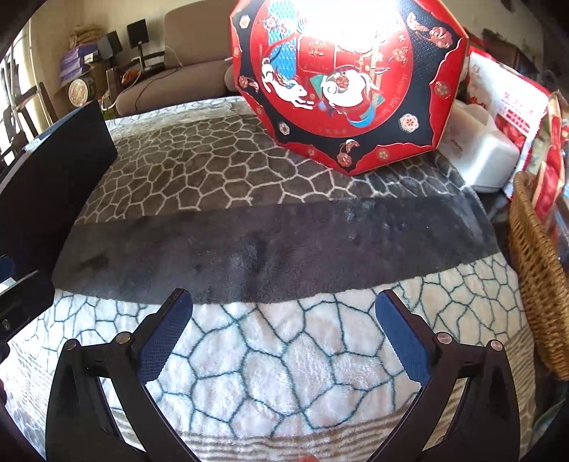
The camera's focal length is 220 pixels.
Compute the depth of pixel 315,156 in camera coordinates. about 243 millimeters
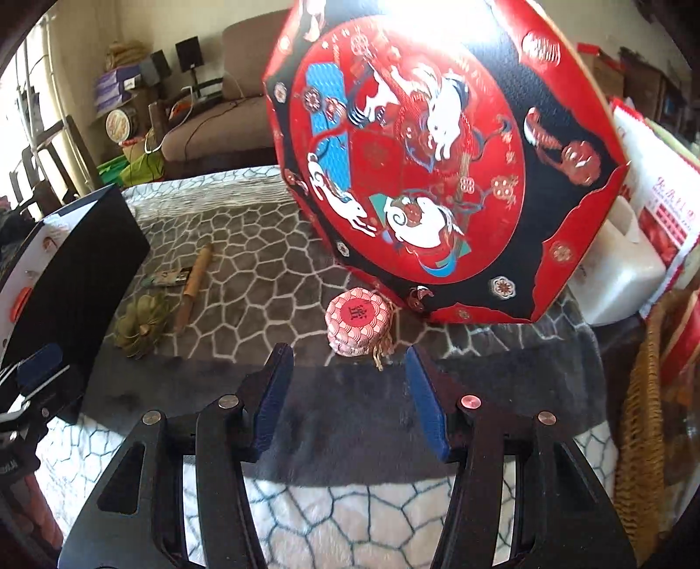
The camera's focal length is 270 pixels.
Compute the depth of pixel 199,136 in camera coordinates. about 767 millimeters
